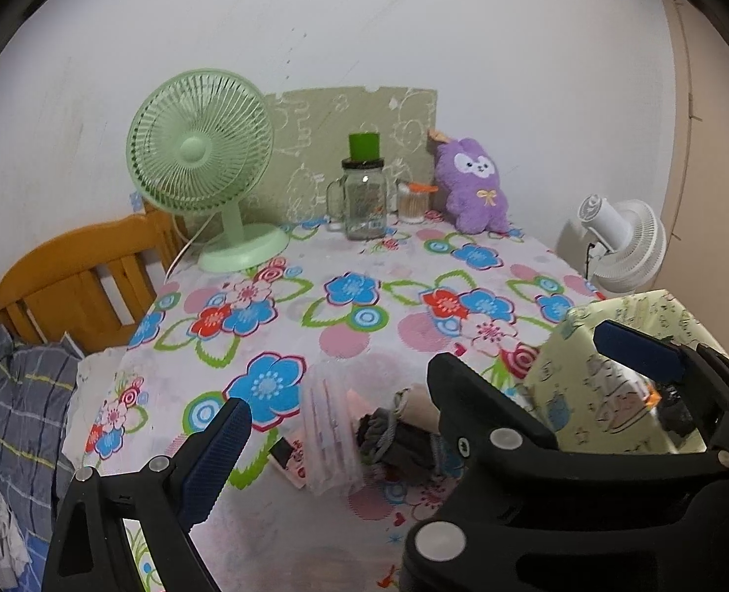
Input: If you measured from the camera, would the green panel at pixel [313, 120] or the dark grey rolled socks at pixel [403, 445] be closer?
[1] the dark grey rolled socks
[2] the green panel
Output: [1] the dark grey rolled socks
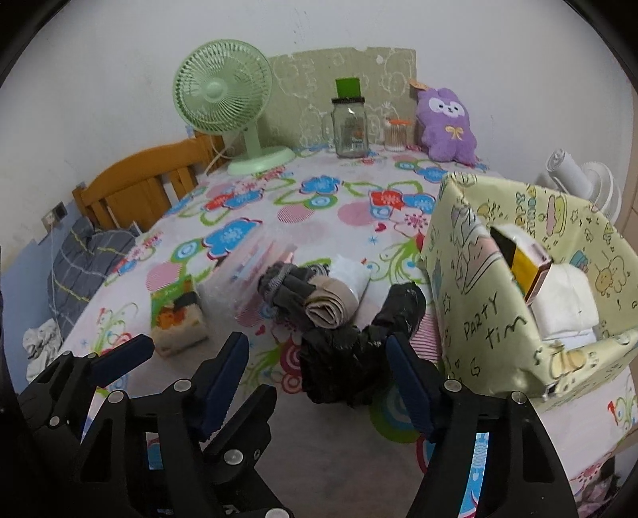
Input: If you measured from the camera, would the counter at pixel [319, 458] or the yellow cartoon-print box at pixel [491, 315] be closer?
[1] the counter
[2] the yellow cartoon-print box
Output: [2] the yellow cartoon-print box
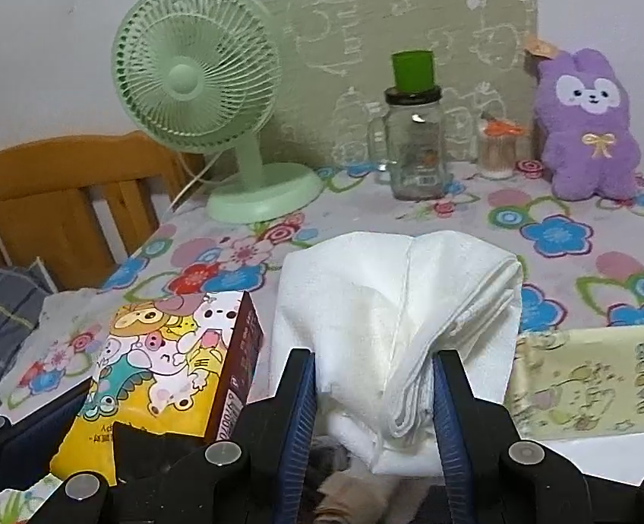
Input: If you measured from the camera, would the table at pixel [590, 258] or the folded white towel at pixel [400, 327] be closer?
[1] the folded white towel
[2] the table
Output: [1] the folded white towel
